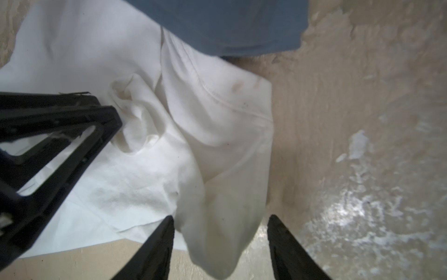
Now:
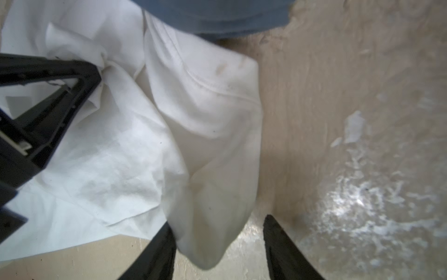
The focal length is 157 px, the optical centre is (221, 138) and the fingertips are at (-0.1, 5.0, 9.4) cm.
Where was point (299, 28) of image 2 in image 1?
[309, 52]
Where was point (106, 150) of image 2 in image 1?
[116, 158]
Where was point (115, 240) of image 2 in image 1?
[121, 243]
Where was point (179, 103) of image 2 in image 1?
[194, 115]
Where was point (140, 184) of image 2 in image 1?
[150, 194]
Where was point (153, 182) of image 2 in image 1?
[164, 194]
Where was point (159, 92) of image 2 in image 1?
[175, 104]
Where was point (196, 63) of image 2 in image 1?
[213, 80]
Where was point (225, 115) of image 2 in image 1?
[239, 130]
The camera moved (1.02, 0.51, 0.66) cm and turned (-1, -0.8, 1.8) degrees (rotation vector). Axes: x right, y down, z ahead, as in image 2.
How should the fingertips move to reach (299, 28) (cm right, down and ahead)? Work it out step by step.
In image 1: (309, 52)
Lens distortion: small, but non-square pixels can throw off triangulation
Depth ≈ 9.1 cm
Right of the camera ≈ 4.6 cm
Down from the camera ≈ -6.0 cm
From the fingertips = (right, down, depth) − fingertips = (4.6, -6.0, 9.1) − (-0.1, 5.0, 9.4) = (4.7, -11.0, -0.3) cm
Between the fingers? no
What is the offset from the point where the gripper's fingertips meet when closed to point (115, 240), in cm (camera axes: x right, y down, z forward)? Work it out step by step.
In image 1: (121, 243)
Lens distortion: small
Corrected for the turn = (121, 243) rotated by (1, 0.8, -1.8) degrees = (128, 241)
Shift in x = 128 − 115 = 13 px
Pixels from centre = 128 − 221 = -93 px
Depth = (focal length × move right − pixels from centre × move ahead) ÷ shift = (157 × 1.02 − (-93) × 0.66) ÷ 13 = (160.14 − (-61.38)) ÷ 13 = 221.52 ÷ 13 = 17.0 cm
Right of the camera ≈ -11.5 cm
Down from the camera ≈ 10.3 cm
From the fingertips = (right, down, depth) − fingertips = (-11.5, 10.3, 17.0) − (-0.1, 5.0, 9.4) = (-11.4, 5.3, 7.6) cm
Between the fingers? no
